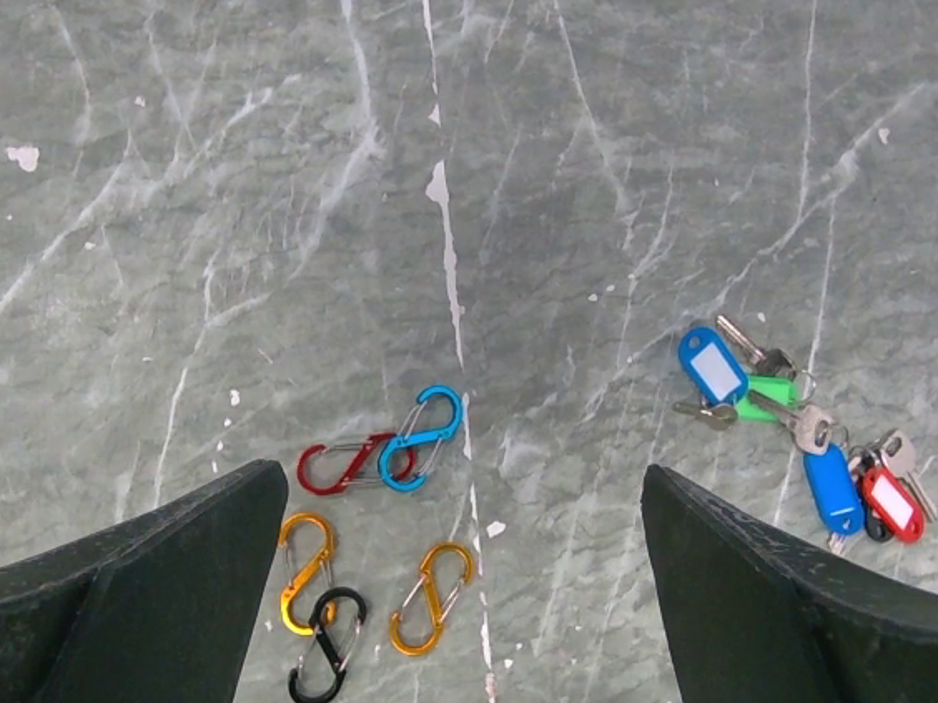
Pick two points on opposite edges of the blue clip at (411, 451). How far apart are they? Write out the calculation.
Real size ~ 5.2 cm
Edges: (389, 486), (452, 390)
Size in the image = sqrt((452 - 389)**2 + (486 - 390)**2) = 115 px
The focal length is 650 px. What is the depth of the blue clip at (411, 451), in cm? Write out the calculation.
Distance = focal length * real size / size in the image = 650 * 5.2 / 115 = 29.4 cm
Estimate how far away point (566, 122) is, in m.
0.330
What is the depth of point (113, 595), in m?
0.088
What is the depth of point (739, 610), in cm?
10.0
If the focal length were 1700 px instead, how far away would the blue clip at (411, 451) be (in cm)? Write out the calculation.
Distance = focal length * real size / size in the image = 1700 * 5.2 / 115 = 76.9 cm
